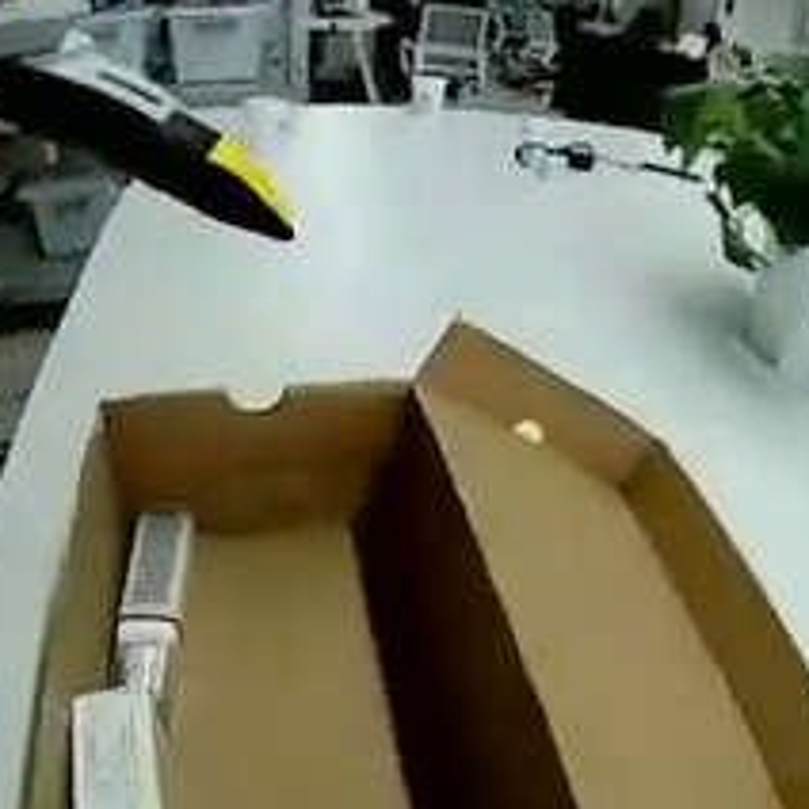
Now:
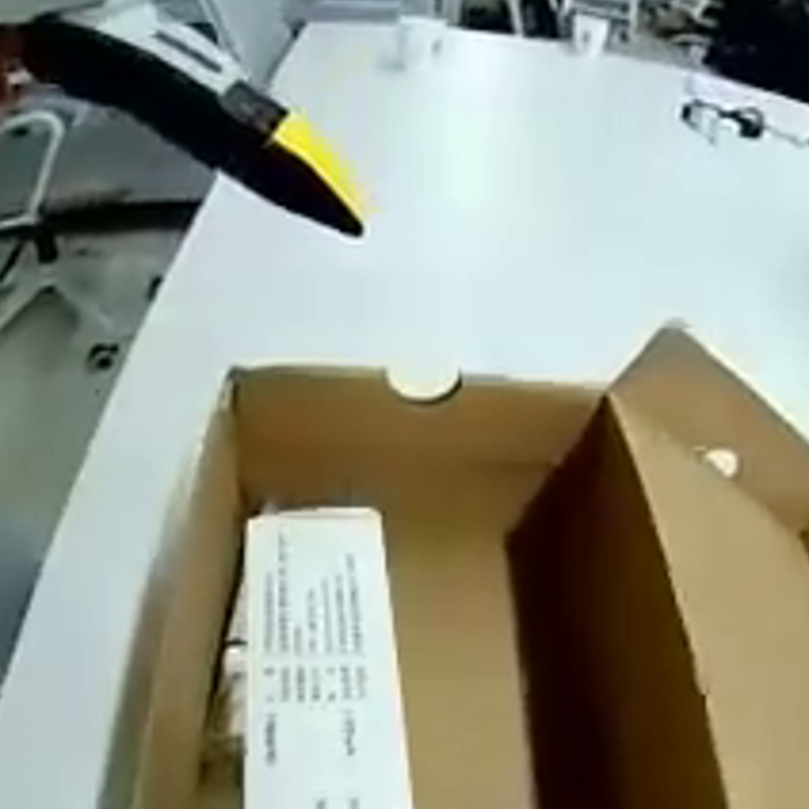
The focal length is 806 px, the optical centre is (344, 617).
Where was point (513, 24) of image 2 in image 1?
[366, 92]
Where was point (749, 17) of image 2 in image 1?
[593, 56]
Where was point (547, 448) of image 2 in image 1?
[370, 439]
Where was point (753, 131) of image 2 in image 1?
[584, 163]
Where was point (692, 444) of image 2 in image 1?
[500, 420]
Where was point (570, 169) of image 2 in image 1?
[408, 221]
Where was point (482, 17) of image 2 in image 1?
[336, 88]
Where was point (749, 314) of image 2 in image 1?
[576, 324]
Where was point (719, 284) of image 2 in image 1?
[547, 302]
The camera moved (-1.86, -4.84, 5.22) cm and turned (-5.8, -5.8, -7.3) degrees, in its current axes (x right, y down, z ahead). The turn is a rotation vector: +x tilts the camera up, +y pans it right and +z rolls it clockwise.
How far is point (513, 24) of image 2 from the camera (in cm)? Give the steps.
Match in image 1: (366, 92)
Lens distortion: too large to triangulate
Estimated depth ≈ 397.9 cm
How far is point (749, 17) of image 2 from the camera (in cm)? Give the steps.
Match in image 1: (593, 56)
Lens distortion: too large to triangulate
Estimated depth ≈ 202.0 cm
